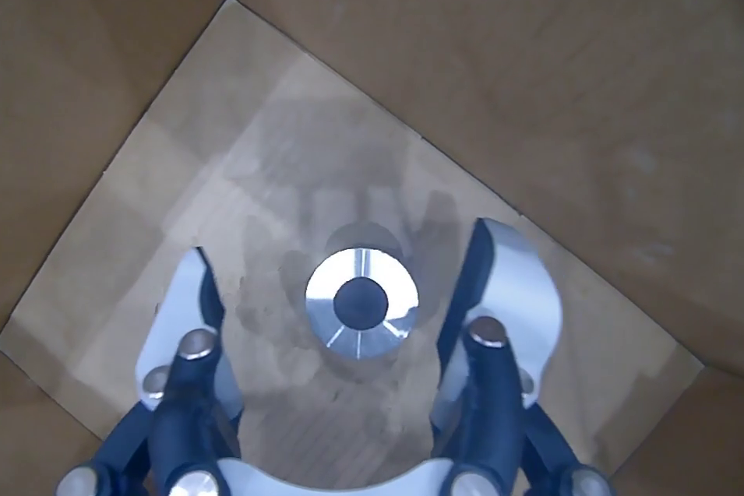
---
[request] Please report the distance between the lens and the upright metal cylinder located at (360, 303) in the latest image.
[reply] 124 millimetres.
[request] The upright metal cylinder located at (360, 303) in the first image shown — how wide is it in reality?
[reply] 37 millimetres.
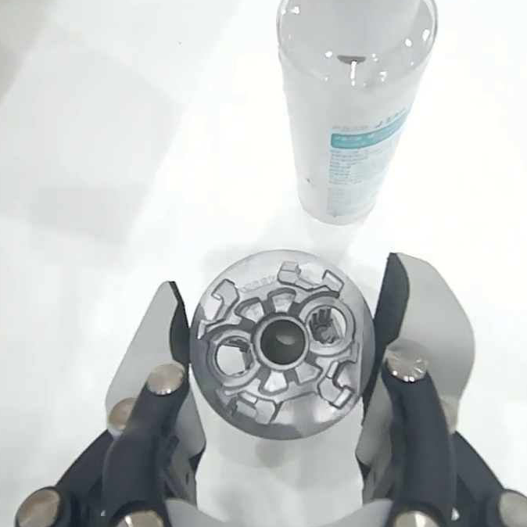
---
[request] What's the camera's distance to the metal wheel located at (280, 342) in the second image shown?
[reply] 106 millimetres.
